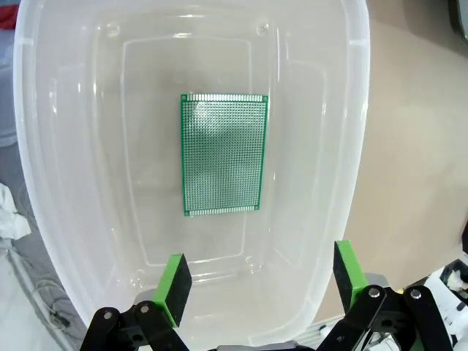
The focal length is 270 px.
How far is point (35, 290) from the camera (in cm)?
118.8
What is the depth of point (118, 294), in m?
0.278
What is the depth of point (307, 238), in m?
0.234
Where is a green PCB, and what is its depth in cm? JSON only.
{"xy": [223, 124], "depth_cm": 24.3}
